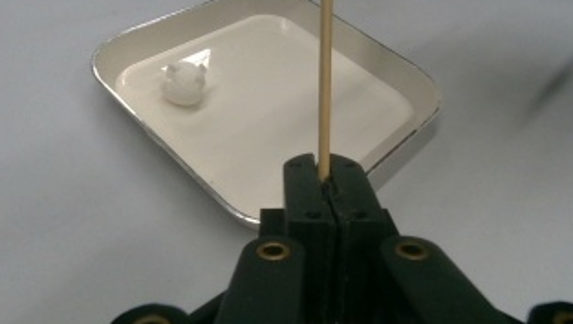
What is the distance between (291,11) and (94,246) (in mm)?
199

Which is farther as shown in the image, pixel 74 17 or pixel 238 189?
pixel 74 17

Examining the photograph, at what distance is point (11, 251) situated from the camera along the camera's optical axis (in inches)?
5.93

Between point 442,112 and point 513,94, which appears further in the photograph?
point 513,94

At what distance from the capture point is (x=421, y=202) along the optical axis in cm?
19.8

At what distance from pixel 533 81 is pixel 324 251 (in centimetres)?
27.4

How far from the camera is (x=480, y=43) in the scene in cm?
30.7

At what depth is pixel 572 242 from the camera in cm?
19.7

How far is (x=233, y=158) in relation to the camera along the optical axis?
0.195 m

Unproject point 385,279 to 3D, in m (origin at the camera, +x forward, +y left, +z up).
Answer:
(0.068, -0.017, -0.020)

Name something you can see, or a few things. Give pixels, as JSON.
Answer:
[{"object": "thin wooden skewer", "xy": [326, 55]}]

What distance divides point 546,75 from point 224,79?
23.3 cm

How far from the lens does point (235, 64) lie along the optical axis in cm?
23.9

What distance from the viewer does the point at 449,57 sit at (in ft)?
0.940

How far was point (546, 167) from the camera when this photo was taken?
0.750 ft

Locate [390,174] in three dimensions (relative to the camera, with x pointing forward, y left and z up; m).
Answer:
(0.207, -0.054, -0.007)

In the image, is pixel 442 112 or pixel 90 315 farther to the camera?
pixel 442 112

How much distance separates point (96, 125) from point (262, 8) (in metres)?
0.143
